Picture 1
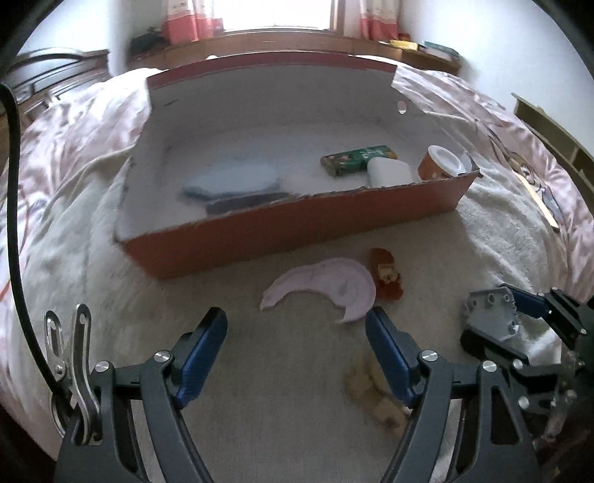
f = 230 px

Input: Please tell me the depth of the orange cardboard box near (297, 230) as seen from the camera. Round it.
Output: 13 cm
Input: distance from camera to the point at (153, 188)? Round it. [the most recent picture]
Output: 16 cm
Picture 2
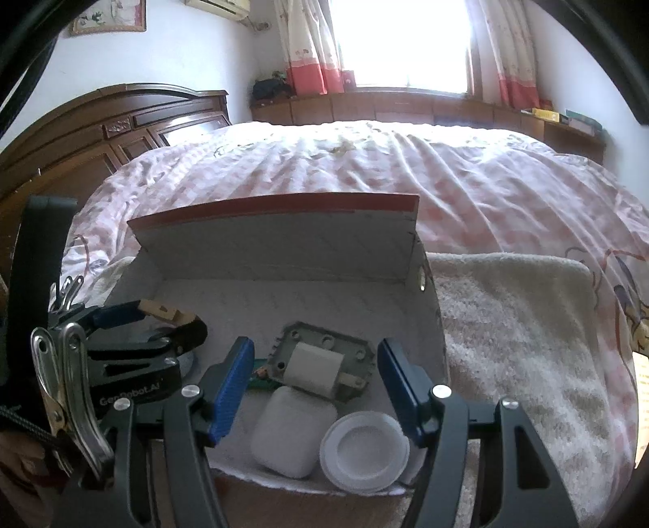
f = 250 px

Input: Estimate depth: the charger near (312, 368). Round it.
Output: 13 cm
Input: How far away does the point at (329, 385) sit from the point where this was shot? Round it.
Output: 12 cm
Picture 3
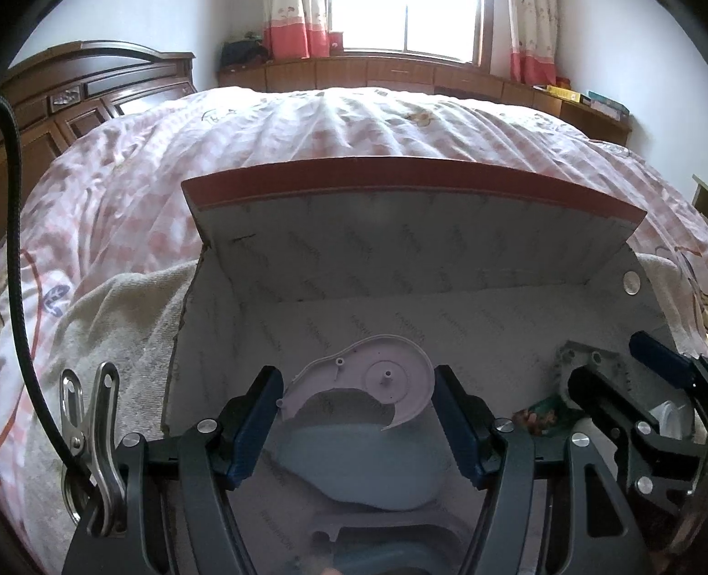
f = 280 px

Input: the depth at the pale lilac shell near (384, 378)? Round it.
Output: 11 cm
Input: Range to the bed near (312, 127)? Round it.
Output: 31 cm
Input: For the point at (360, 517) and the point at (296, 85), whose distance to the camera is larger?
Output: the point at (296, 85)
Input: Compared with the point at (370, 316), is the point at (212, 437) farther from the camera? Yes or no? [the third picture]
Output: no
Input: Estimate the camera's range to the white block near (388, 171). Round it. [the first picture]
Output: 17 cm
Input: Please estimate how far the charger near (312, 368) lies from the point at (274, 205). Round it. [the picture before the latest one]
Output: 11 cm
